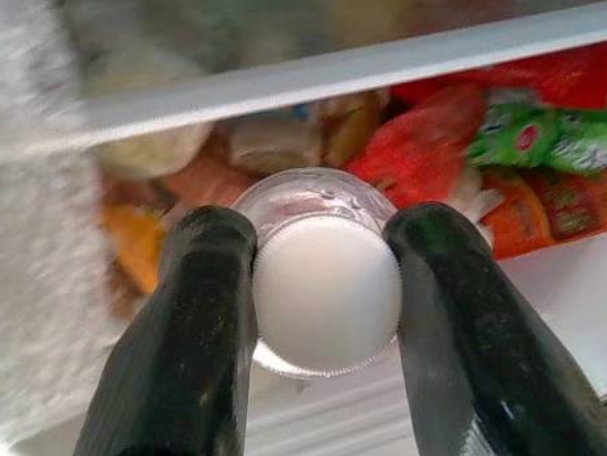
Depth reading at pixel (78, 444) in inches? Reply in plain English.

I'd say 2.4 inches.

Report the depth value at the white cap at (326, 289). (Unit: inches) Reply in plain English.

Close to 3.5 inches.

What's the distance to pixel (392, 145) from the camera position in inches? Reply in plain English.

That's 17.7 inches.

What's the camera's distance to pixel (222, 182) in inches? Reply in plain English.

Depth: 17.8 inches.

